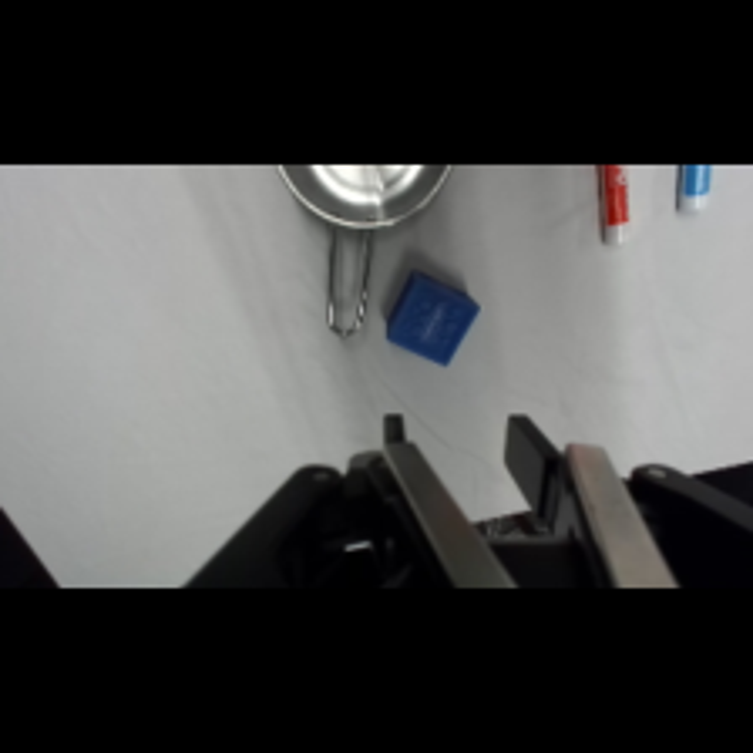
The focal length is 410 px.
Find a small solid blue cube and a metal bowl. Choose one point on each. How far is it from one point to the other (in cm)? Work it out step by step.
Small solid blue cube: pixel (428, 321), depth ≈ 32.6 cm
Metal bowl: pixel (361, 196), depth ≈ 33.4 cm
Offset across the image ≈ 11.7 cm
Depth offset = 33.4 - 32.6 = 0.8 cm
Straight-line distance = √(offset across the image² + depth offset²) = √(11.7² + 0.8²) = 11.7 cm
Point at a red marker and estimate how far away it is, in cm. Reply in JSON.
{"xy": [616, 189], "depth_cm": 32.0}
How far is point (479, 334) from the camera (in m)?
0.38
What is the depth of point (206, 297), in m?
0.37
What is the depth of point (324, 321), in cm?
37.5
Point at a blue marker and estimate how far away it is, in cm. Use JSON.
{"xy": [687, 196], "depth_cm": 32.4}
